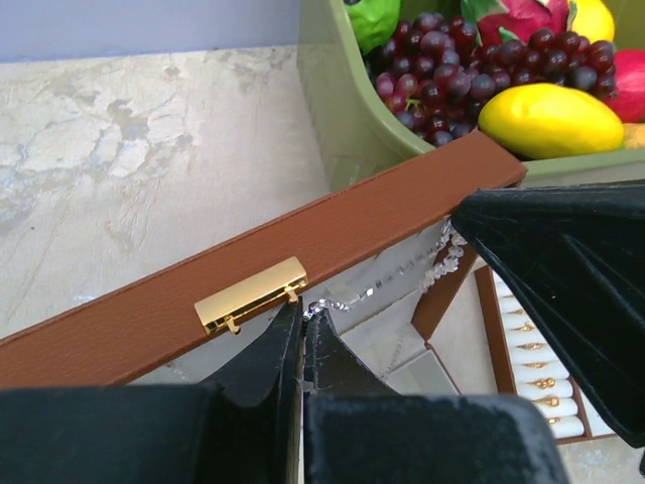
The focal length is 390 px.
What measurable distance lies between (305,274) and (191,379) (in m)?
0.059

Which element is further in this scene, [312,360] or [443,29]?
[443,29]

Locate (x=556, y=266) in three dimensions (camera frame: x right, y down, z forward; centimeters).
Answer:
(6.6, 0.6, 11.3)

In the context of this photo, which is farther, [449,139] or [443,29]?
[443,29]

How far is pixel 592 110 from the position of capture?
11.49 inches

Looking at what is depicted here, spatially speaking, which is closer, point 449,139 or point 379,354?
point 379,354

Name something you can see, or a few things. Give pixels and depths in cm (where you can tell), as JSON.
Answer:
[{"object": "fine silvery chain", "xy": [369, 292]}, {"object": "gold clasp", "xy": [253, 294], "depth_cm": 12.0}]

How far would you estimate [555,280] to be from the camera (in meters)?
0.114

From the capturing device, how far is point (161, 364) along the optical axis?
0.111 meters

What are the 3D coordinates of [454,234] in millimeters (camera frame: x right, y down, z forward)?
(54, -5, 170)

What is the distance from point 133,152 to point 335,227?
293mm

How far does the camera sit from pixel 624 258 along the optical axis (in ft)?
0.324

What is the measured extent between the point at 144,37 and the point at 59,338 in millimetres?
363

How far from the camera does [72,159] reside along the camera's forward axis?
1.117 ft

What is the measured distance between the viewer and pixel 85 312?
0.117m

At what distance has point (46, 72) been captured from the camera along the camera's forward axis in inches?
14.29

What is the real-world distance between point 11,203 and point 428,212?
1.140 feet

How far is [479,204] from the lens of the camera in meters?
0.127
